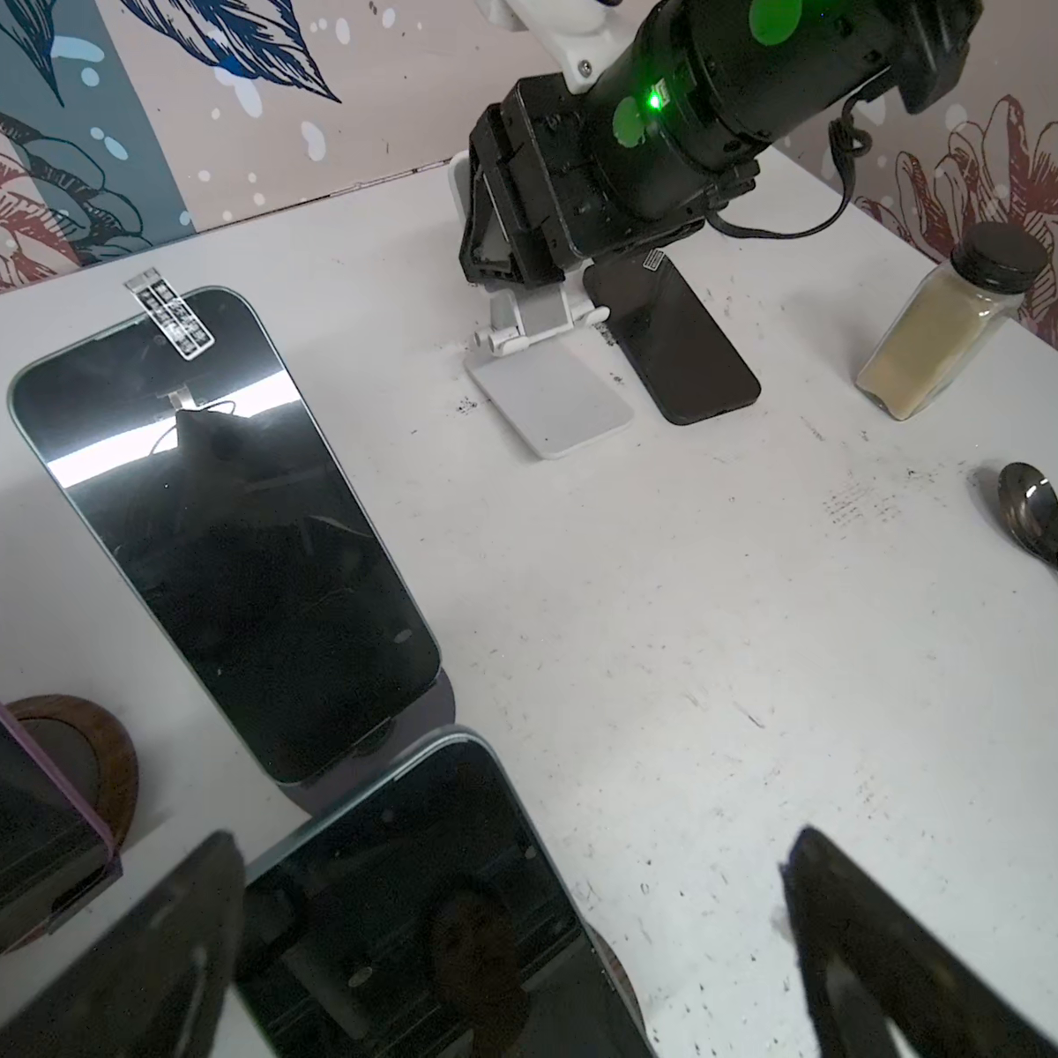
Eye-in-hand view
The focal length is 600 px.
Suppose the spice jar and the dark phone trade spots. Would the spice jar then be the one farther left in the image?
yes

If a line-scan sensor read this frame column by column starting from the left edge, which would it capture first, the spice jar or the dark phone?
the dark phone

